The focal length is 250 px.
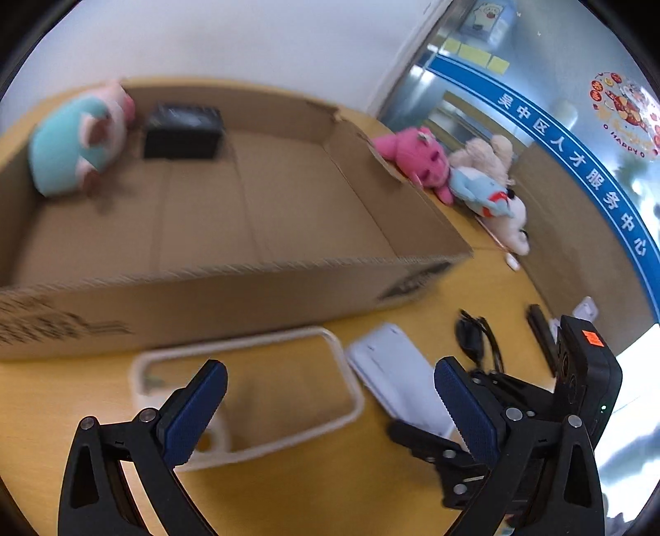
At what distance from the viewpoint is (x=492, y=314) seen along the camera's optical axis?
355 mm

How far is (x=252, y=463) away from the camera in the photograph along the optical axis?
12.2 cm

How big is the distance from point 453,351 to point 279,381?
200mm

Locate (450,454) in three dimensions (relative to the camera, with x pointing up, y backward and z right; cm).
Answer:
(-10.4, -11.8, 7.4)

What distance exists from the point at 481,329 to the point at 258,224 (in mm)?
291

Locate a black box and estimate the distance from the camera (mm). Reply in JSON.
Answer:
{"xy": [184, 130], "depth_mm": 214}

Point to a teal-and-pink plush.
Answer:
[78,140]

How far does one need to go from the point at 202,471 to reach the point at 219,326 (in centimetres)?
9.2

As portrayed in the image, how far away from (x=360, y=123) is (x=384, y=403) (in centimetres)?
86.5

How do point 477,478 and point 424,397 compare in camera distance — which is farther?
point 424,397

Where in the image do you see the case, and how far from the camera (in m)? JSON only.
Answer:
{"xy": [248, 392], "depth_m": 0.150}

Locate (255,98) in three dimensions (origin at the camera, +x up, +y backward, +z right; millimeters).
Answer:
(291, -305, -117)

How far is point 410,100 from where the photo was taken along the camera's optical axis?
87.6 centimetres

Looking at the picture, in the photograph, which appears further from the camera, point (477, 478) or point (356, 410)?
point (356, 410)

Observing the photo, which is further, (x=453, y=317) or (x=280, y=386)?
(x=453, y=317)

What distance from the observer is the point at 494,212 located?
0.496 metres

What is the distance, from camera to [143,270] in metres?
0.155

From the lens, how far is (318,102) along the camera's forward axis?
353mm

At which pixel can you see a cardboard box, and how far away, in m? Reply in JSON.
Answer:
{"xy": [231, 289], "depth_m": 0.105}

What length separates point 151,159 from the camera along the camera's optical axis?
0.220 m

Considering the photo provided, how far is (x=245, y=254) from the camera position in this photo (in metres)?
0.207
